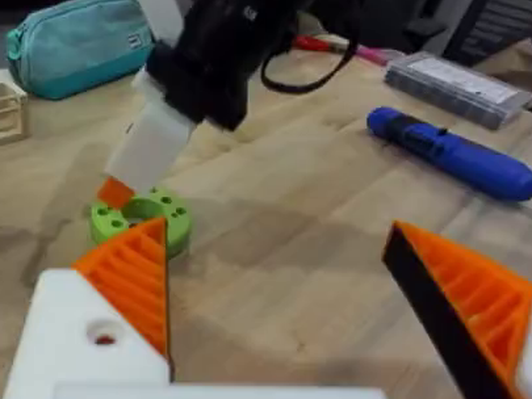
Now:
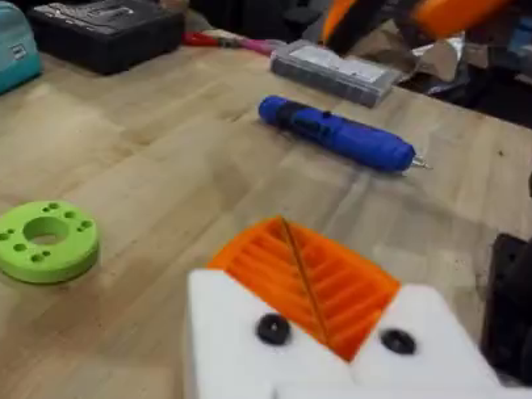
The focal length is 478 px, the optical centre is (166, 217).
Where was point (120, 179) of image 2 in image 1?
[216, 172]
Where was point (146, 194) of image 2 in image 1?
[241, 191]
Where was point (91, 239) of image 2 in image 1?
[184, 226]
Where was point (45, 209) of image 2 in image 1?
[143, 191]
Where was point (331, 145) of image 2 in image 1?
[444, 164]
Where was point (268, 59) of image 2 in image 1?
[383, 69]
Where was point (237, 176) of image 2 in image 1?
[336, 184]
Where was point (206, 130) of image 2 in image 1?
[309, 135]
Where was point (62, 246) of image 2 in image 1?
hidden
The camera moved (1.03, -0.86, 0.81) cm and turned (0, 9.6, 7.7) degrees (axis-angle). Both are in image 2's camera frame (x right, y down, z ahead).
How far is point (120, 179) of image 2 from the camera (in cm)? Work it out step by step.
In image 1: (216, 172)
Lens distortion: small
With the camera's turn undone = (216, 172) rotated by (0, -9.6, -7.7) degrees = (129, 171)
Disparity in x = 129 - 120 = 9 px, too small to triangulate
Estimated depth ≈ 51.2 cm
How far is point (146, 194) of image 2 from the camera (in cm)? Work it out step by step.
In image 1: (241, 191)
Lens distortion: small
With the camera's turn undone = (241, 191) rotated by (0, -9.6, -7.7) degrees = (156, 187)
Disparity in x = 156 - 146 = 10 px
Pixels from centre = 156 - 166 = -10 px
Depth = (focal length · move right - pixels from centre · move ahead) / disparity = (478 · 1.03 - (-10) · 0.81) / 10 = (492.34 - (-8.1)) / 10 = 500.44 / 10 = 50.0 cm
